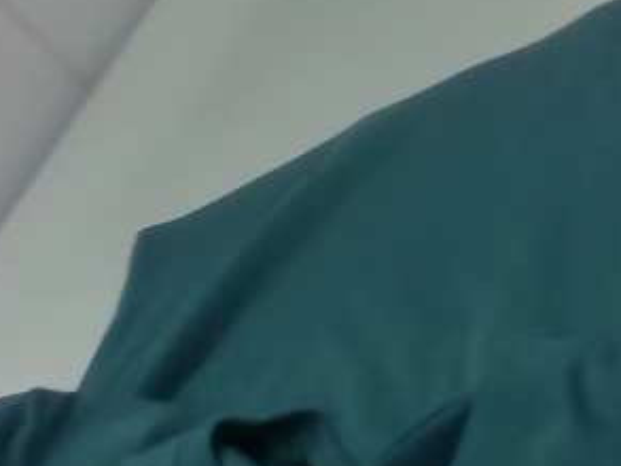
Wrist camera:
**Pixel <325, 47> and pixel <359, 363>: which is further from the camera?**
pixel <325, 47>

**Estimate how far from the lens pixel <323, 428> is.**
478 mm

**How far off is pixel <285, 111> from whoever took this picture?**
790 mm

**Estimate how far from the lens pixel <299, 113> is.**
769 mm

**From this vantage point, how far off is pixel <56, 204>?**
1016 mm

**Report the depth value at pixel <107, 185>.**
952 mm

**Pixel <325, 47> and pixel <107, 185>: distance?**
225 mm

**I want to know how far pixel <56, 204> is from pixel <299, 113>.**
318 mm

